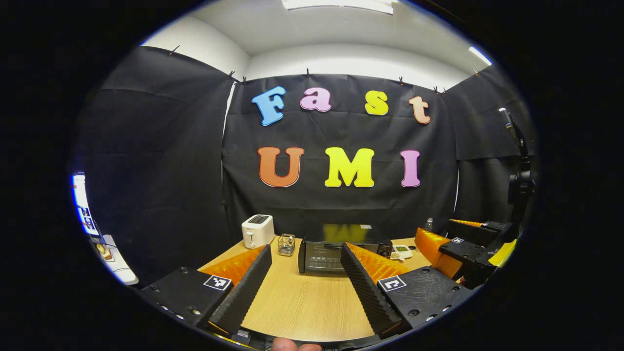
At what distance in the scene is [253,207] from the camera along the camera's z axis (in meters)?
0.95

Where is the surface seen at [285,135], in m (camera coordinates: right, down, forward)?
(-0.161, -0.326, 0.964)

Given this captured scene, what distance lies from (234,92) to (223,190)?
0.85 meters

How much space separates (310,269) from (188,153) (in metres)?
0.88

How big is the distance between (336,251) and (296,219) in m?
0.52

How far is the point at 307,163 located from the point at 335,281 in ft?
2.45

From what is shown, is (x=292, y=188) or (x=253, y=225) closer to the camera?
(x=253, y=225)

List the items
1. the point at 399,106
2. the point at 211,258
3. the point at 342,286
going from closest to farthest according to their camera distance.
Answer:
the point at 342,286, the point at 211,258, the point at 399,106

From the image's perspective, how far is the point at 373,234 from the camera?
1.669ft

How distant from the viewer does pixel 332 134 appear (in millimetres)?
955

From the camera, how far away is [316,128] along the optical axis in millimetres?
957

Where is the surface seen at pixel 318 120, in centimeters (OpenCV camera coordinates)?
(5.2, -44.6, 95.4)

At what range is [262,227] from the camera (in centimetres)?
65.4

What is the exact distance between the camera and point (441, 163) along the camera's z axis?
2.662ft

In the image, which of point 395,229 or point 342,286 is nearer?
point 342,286

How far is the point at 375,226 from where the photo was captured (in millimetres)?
579

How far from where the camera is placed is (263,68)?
101.2 centimetres

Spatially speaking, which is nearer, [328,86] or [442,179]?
[442,179]

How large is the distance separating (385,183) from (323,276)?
0.72 metres

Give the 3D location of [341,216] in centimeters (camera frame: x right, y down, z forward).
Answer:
(18.9, 25.6, 93.4)

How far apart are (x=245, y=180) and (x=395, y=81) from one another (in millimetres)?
1460

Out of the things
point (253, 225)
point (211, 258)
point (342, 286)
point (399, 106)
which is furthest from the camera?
point (399, 106)

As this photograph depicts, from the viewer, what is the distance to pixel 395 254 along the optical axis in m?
0.57
